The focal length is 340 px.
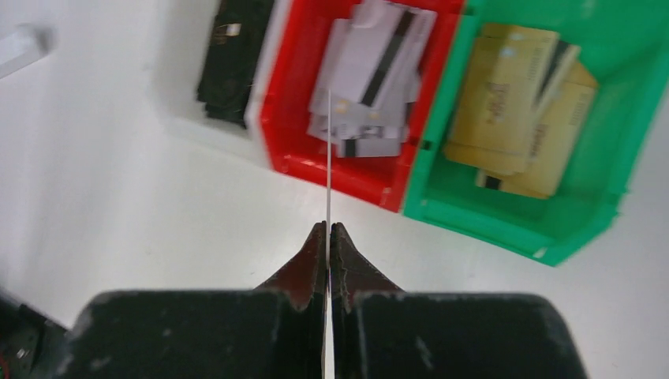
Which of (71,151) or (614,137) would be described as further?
(71,151)

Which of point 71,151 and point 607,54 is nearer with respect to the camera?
point 607,54

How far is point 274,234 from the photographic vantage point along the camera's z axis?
0.34m

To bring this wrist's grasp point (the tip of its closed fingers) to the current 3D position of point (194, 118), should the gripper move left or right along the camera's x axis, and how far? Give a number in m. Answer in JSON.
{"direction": "left", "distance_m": 0.132}

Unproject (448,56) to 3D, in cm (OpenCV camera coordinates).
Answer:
(7.5, -8.7, 22.1)

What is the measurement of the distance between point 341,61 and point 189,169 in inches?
7.89

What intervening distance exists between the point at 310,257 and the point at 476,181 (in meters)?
0.22

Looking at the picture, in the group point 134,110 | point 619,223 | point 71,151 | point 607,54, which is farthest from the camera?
point 71,151

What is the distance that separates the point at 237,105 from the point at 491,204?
0.799 ft

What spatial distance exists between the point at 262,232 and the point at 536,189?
0.818 ft

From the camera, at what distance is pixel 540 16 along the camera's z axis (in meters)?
0.24

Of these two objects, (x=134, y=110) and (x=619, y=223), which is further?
(x=134, y=110)

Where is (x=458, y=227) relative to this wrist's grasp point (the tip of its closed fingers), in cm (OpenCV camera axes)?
(9.9, 1.1, 11.4)

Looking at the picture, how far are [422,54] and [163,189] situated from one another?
0.30 meters

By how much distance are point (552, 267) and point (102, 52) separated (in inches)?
20.05

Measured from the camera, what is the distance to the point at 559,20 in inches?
9.27

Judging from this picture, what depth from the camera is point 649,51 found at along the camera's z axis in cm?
20.3

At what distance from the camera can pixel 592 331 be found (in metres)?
0.27

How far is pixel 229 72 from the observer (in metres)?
0.33

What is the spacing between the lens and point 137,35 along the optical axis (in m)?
0.38

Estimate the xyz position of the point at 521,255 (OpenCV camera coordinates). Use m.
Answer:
(0.142, 0.049, 0.255)

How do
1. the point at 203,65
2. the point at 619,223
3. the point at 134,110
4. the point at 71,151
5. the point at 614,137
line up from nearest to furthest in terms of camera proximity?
1. the point at 614,137
2. the point at 619,223
3. the point at 203,65
4. the point at 134,110
5. the point at 71,151

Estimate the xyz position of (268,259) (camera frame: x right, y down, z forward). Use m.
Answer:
(-0.065, 0.070, 0.346)

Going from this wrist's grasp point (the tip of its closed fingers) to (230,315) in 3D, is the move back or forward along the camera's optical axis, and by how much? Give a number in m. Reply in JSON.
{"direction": "back", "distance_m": 0.116}

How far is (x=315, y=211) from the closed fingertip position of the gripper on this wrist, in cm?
18.1

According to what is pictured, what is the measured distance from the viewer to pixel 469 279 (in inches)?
11.49

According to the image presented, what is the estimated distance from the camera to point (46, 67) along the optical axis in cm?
42.6
